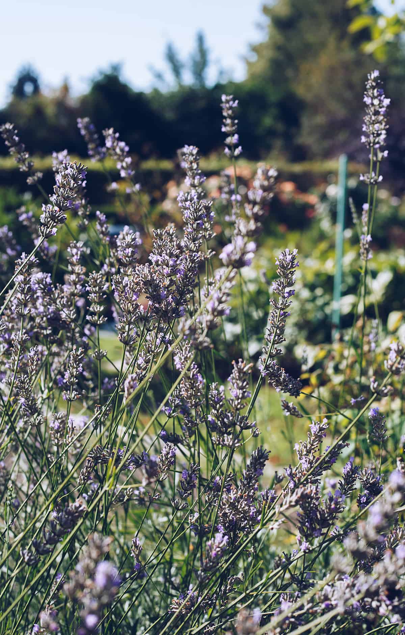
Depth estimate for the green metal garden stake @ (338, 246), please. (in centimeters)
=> Close to 406.5 centimeters.
